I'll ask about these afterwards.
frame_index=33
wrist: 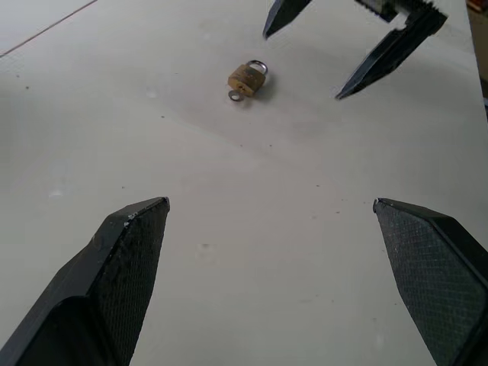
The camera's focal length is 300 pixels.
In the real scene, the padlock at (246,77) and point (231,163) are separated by 8 cm, point to point.
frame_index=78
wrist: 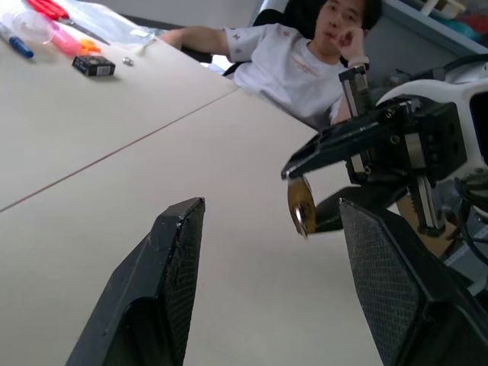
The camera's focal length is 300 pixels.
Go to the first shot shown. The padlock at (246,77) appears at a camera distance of 23 cm.
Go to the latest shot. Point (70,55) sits 42 cm from the camera.
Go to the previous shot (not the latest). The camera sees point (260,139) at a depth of 21 cm.
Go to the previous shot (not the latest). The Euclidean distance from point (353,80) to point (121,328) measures 18 cm.
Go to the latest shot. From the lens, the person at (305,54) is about 99 cm away.
